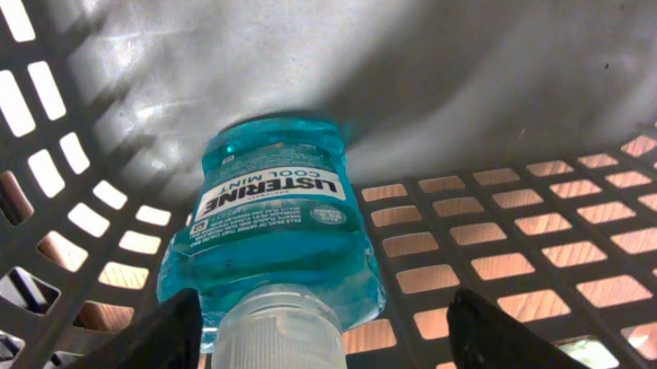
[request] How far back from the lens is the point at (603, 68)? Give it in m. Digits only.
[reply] 0.230
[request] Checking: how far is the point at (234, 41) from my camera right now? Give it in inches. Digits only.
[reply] 7.6
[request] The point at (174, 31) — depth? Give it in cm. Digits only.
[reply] 18.8
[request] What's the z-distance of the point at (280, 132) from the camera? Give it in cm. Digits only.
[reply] 19.1
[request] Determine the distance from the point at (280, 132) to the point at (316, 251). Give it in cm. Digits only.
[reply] 9.9
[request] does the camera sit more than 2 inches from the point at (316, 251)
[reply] Yes
